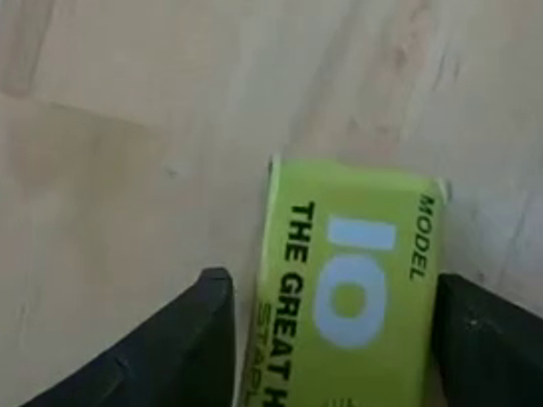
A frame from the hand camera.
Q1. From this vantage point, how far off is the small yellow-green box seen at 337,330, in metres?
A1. 0.095 metres, roughly.

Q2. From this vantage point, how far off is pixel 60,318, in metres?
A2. 0.119 metres, roughly.

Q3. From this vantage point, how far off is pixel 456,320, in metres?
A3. 0.093 metres, roughly.

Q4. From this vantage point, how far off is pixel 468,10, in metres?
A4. 0.114 metres, roughly.

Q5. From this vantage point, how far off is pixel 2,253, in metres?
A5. 0.122 metres, roughly.

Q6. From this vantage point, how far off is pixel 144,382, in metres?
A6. 0.069 metres, roughly.

